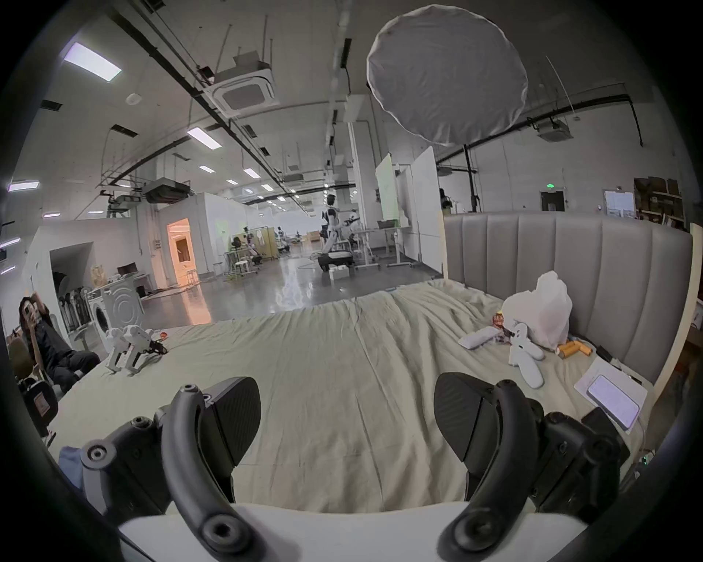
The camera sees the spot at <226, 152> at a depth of 5.13 metres.
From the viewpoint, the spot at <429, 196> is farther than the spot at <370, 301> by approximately 1.66 metres.
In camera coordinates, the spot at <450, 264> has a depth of 1.02 metres.
